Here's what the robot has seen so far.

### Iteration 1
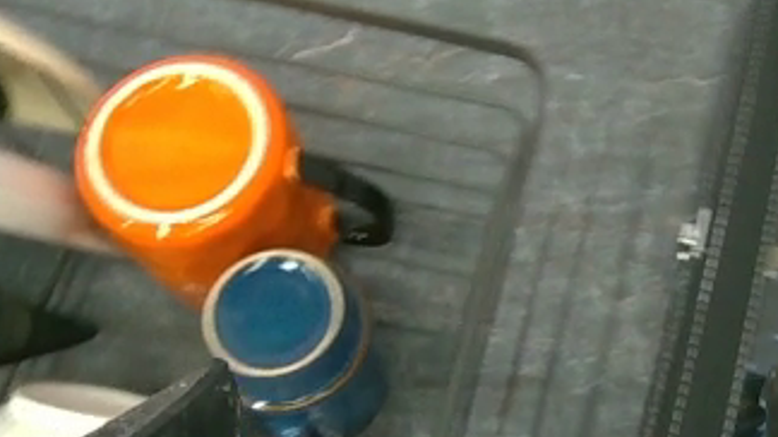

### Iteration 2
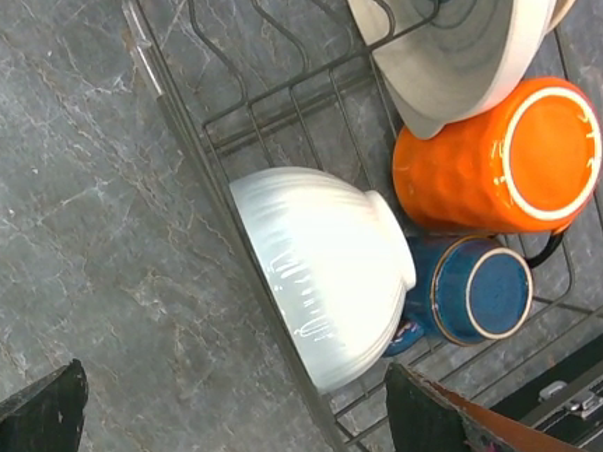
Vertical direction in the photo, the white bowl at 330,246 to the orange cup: up.
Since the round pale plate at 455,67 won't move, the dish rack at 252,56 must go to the right in the image to meet it.
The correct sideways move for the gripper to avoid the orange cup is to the left.
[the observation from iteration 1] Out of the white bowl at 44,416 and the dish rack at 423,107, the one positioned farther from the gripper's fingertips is the dish rack.
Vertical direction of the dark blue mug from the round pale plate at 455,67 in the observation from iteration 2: down
